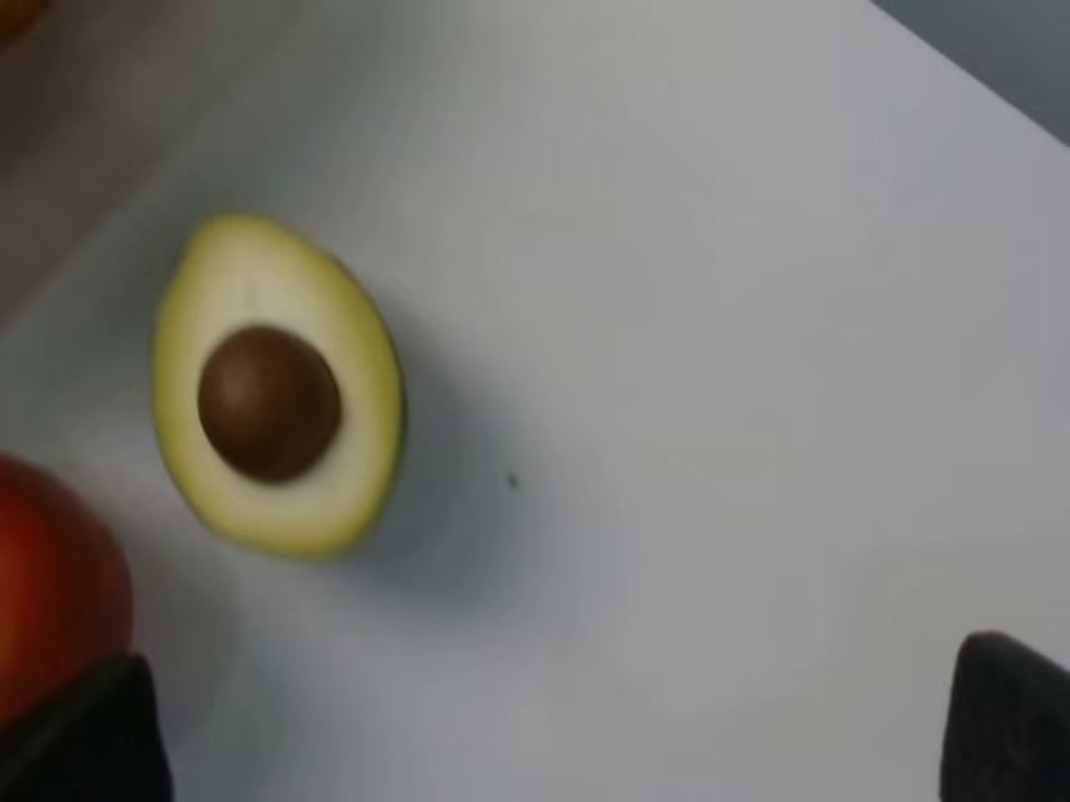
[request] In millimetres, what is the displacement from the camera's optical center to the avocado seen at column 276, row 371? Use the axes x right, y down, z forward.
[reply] (-59, -8, 234)
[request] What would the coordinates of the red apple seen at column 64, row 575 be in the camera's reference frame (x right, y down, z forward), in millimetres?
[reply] (-100, 36, 217)
